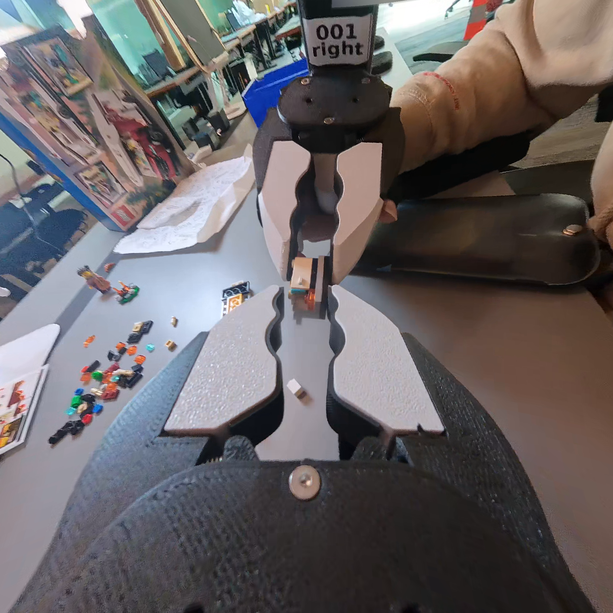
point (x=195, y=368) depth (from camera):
3.1 inches
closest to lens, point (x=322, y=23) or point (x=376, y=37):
Point (x=322, y=23)
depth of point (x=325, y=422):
7.2 inches
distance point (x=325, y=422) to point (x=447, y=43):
74.3 inches
